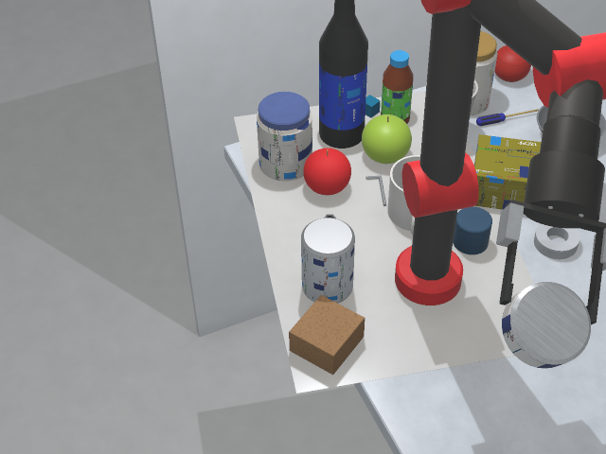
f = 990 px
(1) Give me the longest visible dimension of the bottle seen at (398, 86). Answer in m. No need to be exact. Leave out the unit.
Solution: 0.1
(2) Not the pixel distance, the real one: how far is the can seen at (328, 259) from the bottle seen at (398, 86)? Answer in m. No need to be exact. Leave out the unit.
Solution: 0.4
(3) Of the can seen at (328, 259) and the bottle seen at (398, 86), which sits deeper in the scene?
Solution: bottle
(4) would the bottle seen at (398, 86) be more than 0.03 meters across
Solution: yes
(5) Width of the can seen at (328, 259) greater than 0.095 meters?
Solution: no
